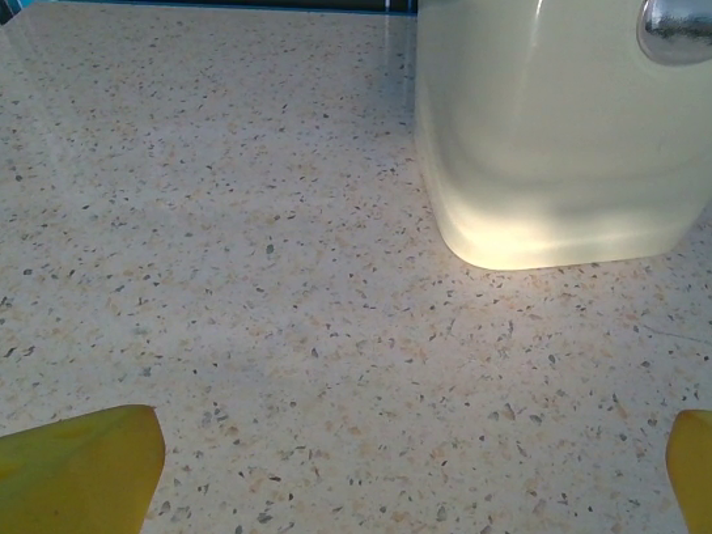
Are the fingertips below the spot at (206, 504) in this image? No.
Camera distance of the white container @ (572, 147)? I'd estimate 17.3 centimeters.
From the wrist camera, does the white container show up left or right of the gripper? I'm going with right.
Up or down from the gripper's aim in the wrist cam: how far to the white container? Go 2.5 centimeters up.
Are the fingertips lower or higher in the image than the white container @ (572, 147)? In the image, the fingertips appear lower than the white container @ (572, 147).
